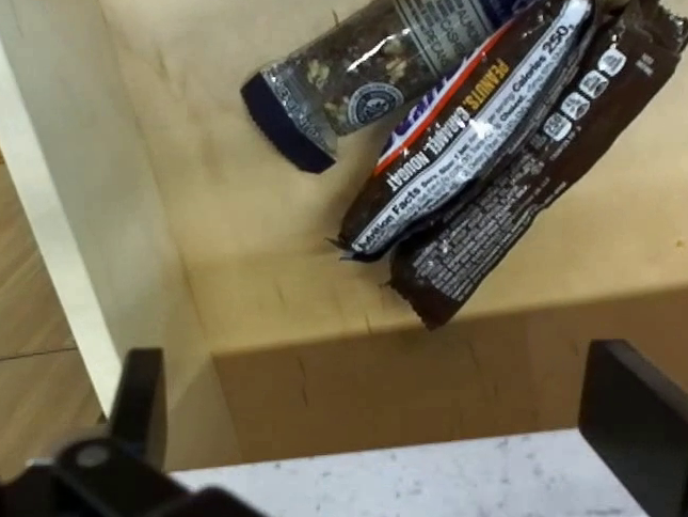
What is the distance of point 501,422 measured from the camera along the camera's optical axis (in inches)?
14.17

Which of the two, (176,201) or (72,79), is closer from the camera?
(72,79)

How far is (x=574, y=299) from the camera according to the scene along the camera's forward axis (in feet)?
1.107

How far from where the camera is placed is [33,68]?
23.8 centimetres

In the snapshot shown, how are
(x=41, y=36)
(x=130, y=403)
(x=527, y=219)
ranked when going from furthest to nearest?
(x=527, y=219)
(x=41, y=36)
(x=130, y=403)

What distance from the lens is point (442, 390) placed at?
35.7cm

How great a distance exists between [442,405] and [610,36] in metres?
0.166

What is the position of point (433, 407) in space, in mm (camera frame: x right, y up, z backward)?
(40, -67, -361)

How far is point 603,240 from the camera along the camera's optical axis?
0.328 metres

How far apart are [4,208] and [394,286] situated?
565 mm

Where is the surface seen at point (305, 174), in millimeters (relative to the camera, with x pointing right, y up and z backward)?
(-16, 35, -327)

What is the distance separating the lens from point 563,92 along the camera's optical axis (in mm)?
288

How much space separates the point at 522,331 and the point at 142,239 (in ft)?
0.537

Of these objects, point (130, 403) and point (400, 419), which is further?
point (400, 419)

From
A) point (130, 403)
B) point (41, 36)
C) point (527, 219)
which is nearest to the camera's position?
point (130, 403)

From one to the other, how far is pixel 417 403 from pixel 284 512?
15.5 centimetres

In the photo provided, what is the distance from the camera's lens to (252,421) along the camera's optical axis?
37.1 centimetres

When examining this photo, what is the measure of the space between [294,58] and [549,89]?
93mm

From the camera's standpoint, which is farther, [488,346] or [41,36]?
[488,346]

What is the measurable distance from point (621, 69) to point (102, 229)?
0.606 ft

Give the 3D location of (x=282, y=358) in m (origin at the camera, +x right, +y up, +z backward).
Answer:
(-0.029, -0.046, -0.359)

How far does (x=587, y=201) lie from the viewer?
1.059 ft

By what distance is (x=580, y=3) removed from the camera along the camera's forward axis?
27.7 centimetres
